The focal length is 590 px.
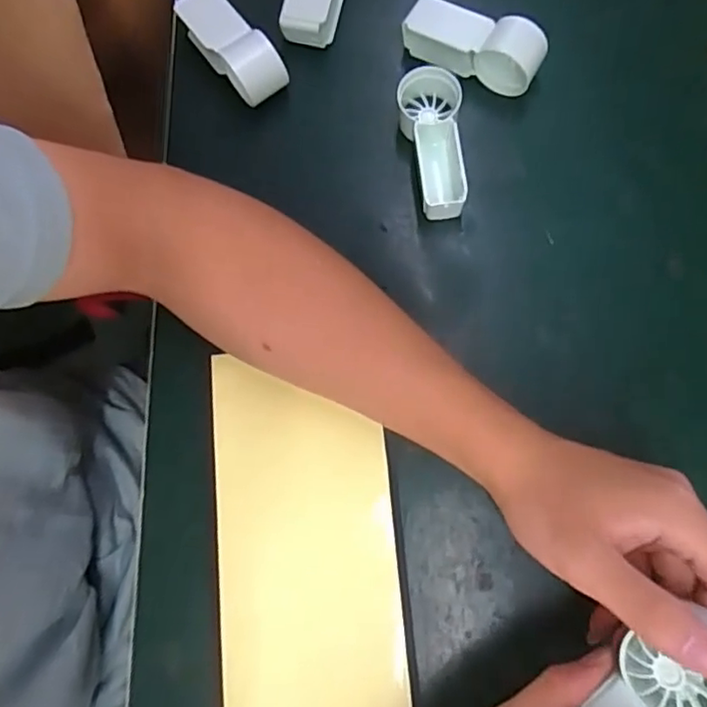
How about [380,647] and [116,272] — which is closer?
[116,272]

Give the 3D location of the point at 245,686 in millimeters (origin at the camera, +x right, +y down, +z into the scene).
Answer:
(-59, 182, 352)

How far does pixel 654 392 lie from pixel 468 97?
0.756 feet

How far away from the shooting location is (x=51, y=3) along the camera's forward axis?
0.301 meters

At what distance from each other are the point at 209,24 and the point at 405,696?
0.425 metres

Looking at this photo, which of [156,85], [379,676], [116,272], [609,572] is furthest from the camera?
[156,85]

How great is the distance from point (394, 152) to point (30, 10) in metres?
0.221

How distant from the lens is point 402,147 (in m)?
0.391

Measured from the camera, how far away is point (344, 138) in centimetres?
39.3

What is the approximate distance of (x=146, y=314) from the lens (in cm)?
104.6

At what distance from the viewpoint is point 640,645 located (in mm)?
264

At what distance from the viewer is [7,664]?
0.322 meters

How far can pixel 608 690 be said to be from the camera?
0.271 m

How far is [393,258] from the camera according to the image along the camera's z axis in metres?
0.379

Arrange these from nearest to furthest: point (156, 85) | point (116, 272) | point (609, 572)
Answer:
point (609, 572), point (116, 272), point (156, 85)

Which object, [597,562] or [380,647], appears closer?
[597,562]

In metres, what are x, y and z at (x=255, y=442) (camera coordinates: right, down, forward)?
(-0.060, 0.054, 0.383)

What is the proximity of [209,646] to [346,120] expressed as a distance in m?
0.335

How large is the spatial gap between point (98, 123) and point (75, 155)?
0.062m

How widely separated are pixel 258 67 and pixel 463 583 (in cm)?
33.5

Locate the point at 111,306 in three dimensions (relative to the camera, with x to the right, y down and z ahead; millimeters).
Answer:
(-420, -87, 1051)

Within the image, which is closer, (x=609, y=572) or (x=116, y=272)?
(x=609, y=572)

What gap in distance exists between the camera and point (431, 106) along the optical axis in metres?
0.387
